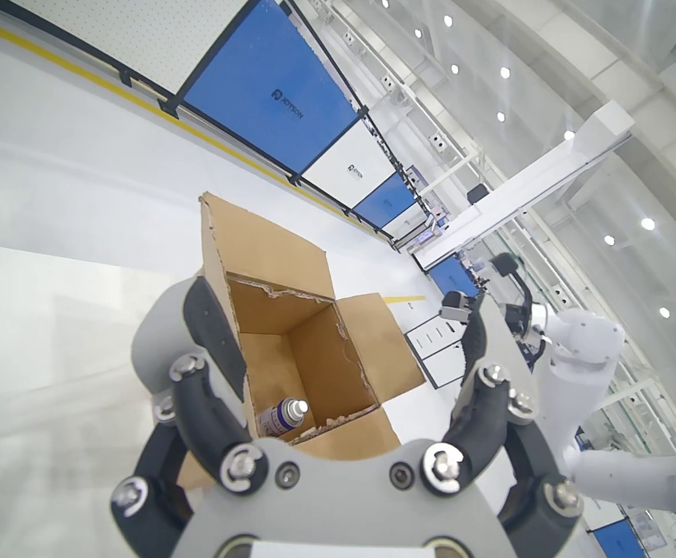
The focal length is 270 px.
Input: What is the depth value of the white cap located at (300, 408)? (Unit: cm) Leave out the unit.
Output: 40.4
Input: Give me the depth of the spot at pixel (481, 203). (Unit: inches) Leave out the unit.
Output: 258.2
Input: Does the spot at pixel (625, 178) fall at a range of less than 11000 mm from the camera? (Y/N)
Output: Y.
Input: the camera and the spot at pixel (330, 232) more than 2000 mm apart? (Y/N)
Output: Y.
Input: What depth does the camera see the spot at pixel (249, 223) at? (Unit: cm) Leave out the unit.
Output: 45.2
